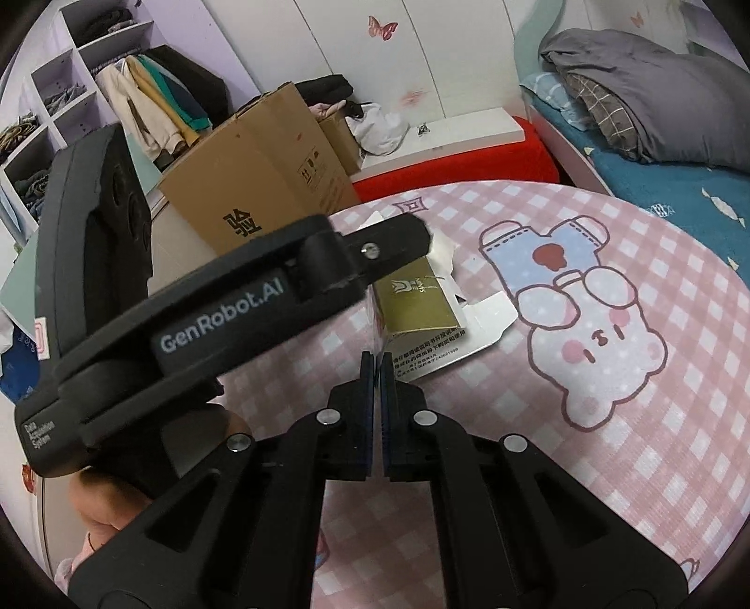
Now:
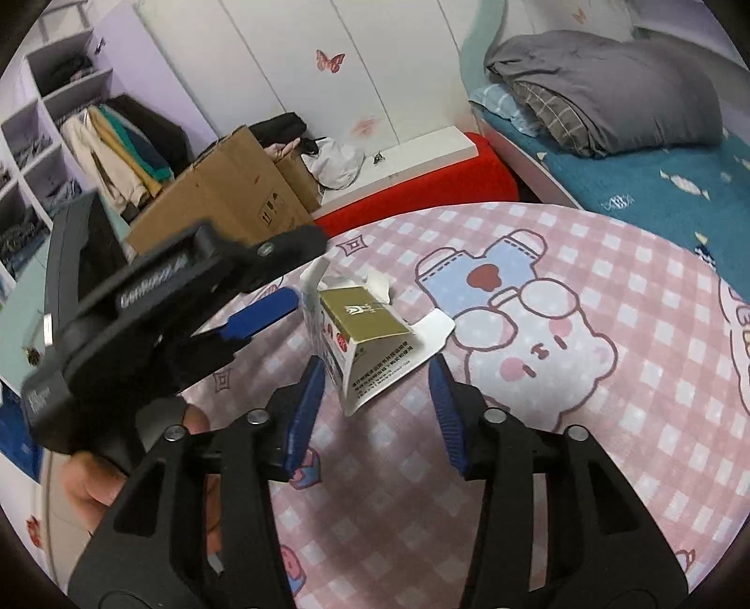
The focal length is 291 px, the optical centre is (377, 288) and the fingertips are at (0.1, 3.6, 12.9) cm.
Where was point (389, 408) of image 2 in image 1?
[446, 377]
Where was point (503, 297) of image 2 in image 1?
[568, 279]
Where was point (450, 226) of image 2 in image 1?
[515, 200]
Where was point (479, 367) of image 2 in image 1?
[541, 345]
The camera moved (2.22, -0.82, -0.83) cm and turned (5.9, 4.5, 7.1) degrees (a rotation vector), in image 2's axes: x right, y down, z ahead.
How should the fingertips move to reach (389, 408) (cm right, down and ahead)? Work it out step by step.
In image 1: (446, 377)
Lens distortion: small
With the camera's turn undone = (446, 377) rotated by (-5.9, -4.5, -7.1) degrees = (437, 401)
Shift in x = 437 - 389 = 48 px
Pixels from centre = 437 - 377 = 60 px
Depth = (focal length · move right - pixels from centre · move ahead) / shift = (291 · 2.22 - 60 · (-0.83)) / 48 = (646.02 - (-49.8)) / 48 = 695.82 / 48 = 14.5 cm
Right of the camera ≈ 0.6 cm
Down from the camera ≈ 6.4 cm
From the fingertips = (right, down, depth) - fingertips = (0.6, 6.4, 14.5) - (0.1, 3.6, 12.9) = (0.5, 2.8, 1.6) cm
Is that point where the fingertips would close? no
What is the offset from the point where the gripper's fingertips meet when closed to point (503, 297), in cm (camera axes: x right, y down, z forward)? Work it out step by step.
In image 1: (568, 279)
Lens distortion: too large to triangulate
Estimated depth ≈ 14.8 cm
Right of the camera ≈ 6.9 cm
Down from the camera ≈ 0.5 cm
From the fingertips = (right, down, depth) - fingertips = (6.9, 0.5, 14.8) - (0.1, 3.6, 12.9) = (6.8, -3.1, 1.9) cm
Is that point where the fingertips would close? no
